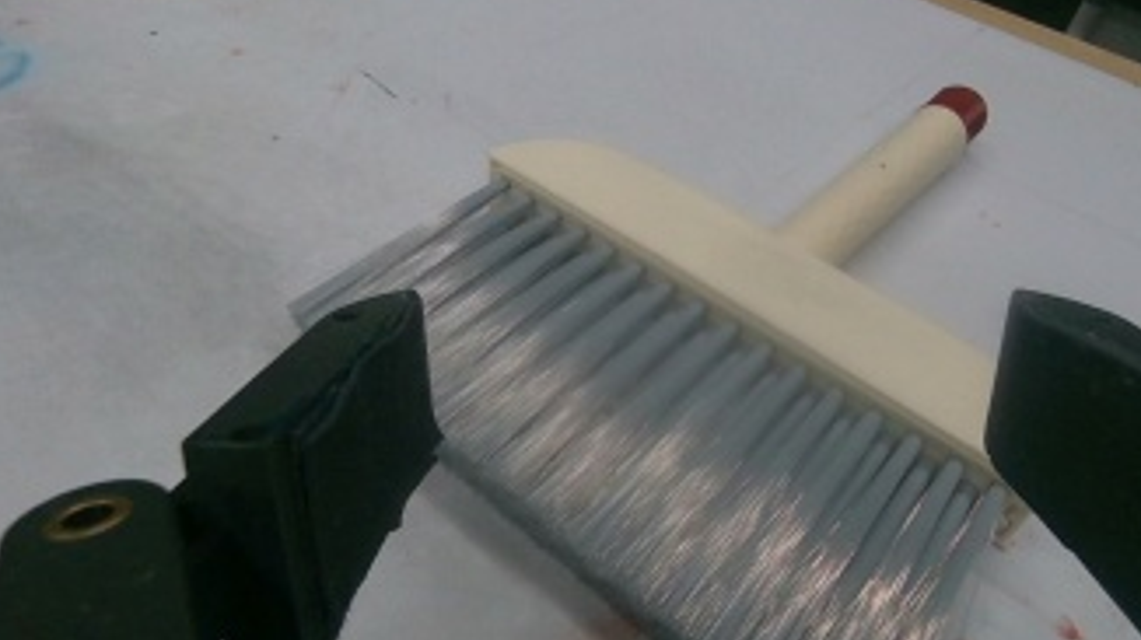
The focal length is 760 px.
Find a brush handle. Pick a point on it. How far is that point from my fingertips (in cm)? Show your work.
Where the fingertips would meet: pixel (710, 355), depth ≈ 11.2 cm
Brush handle: pixel (869, 194), depth ≈ 22.9 cm
Forward = object depth - fingertip depth = 22.9 - 11.2 = 11.7 cm
Right of the fingertips ≈ 5.7 cm
Down from the fingertips ≈ -4.2 cm
Distance = √(forward² + right² + down²) = √(11.7² + 5.7² + (-4.2)²) = 13.7 cm
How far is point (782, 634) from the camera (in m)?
0.14
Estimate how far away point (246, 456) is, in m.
0.06
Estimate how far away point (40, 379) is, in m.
0.16
